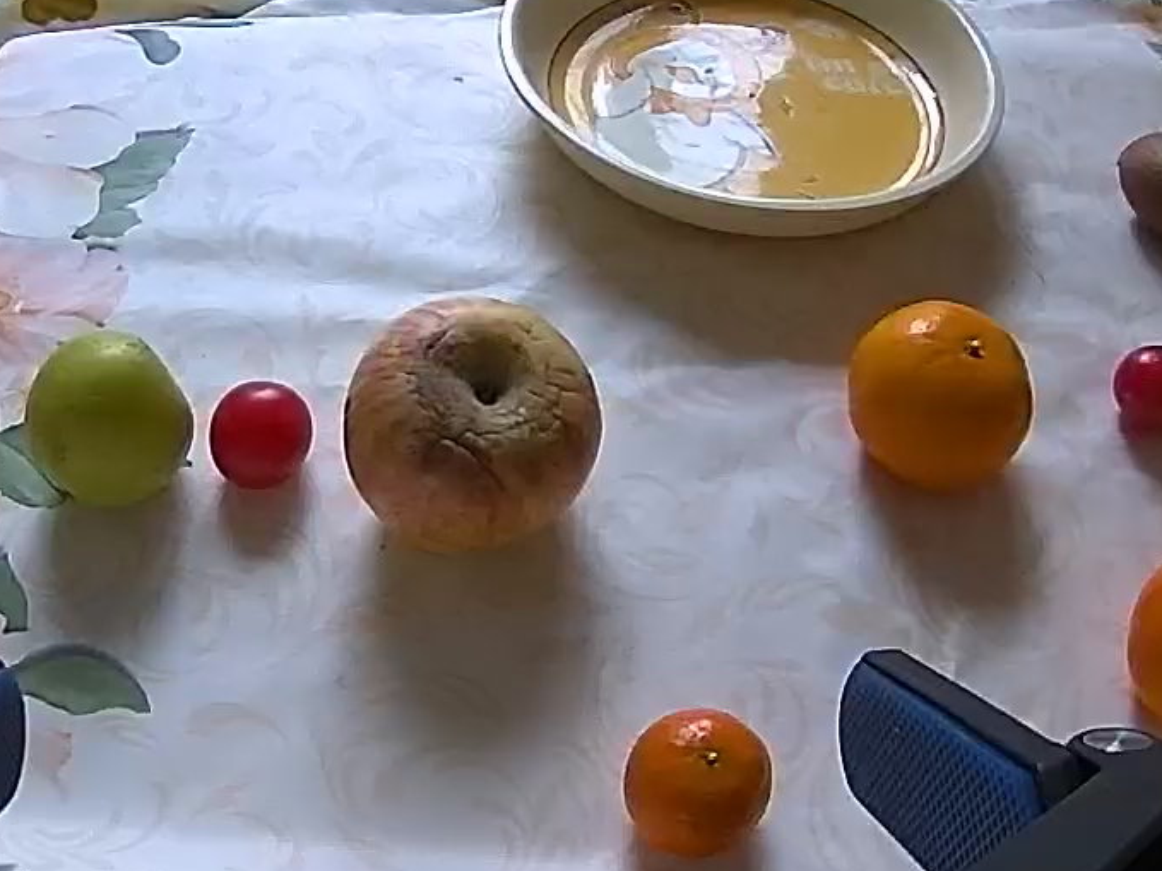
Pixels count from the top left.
To keep the red cherry tomato at <259, 430> from colliding with the wrinkled apple at <473, 425>, which sideways direction in the image should it not be moved, left or right? -> Right
If the wrinkled apple at <473, 425> and the red cherry tomato at <259, 430> traded places in a tray, with the red cherry tomato at <259, 430> moving to where the wrinkled apple at <473, 425> is, which way in the image would the red cherry tomato at <259, 430> move, left or right? -> Right
Which way should the gripper drift, right or left, to steer clear of the green apple at <106, 420>? -> Right
If you wanted to hide one of these under the other, which would go underneath, the red cherry tomato at <259, 430> or the wrinkled apple at <473, 425>? -> The red cherry tomato
